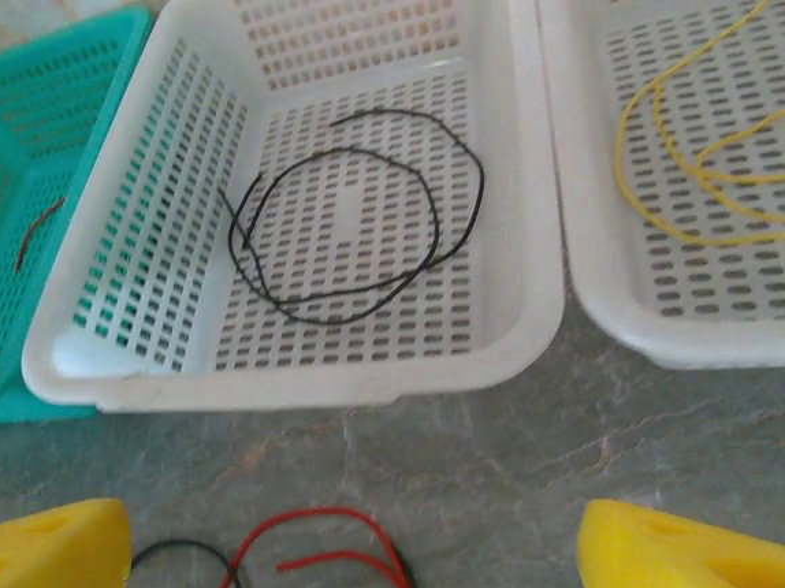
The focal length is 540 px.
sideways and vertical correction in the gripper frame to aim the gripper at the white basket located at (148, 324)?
Left by 12.8 cm / down by 7.4 cm
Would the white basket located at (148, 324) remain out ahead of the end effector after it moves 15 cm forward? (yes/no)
Yes
